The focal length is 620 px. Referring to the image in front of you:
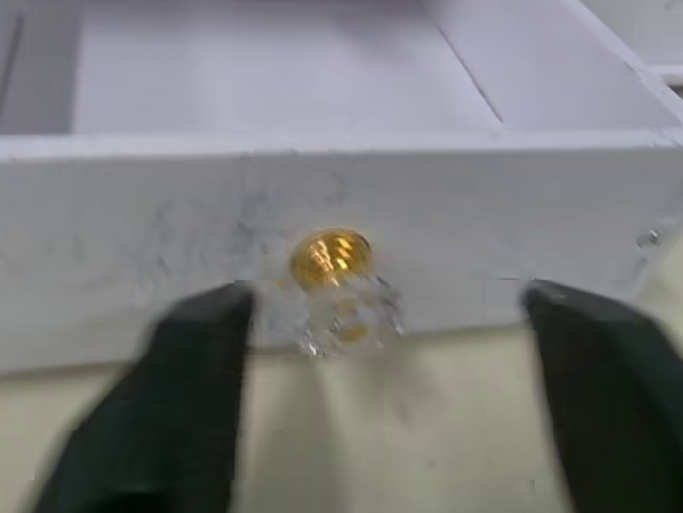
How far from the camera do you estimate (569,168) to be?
4.21 inches

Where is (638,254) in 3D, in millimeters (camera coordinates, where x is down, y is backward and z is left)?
(-1, -128, -62)

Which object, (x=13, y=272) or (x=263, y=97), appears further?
(x=263, y=97)

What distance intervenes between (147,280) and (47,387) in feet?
0.098

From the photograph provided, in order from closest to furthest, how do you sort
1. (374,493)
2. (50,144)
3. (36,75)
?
1. (50,144)
2. (374,493)
3. (36,75)

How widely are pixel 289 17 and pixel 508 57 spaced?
0.241 ft

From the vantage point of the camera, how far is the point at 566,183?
0.109m

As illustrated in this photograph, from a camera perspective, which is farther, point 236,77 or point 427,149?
point 236,77

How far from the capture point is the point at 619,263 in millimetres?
129

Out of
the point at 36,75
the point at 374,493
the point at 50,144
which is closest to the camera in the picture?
the point at 50,144

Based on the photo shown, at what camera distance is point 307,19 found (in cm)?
20.2

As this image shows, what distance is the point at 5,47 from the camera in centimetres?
16.2

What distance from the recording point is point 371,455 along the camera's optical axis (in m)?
0.113

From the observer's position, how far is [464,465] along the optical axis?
0.114 meters

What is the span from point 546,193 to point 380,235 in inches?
1.20

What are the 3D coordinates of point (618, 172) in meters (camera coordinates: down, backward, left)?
(-0.015, -0.110, -0.049)

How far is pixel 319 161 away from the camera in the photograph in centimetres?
9.5

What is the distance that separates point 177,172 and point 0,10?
11.1 centimetres

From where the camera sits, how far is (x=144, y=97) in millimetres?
164

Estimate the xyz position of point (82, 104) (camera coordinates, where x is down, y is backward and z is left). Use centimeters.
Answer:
(-4.0, -16.0, 6.8)

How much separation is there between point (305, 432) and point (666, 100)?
0.312ft
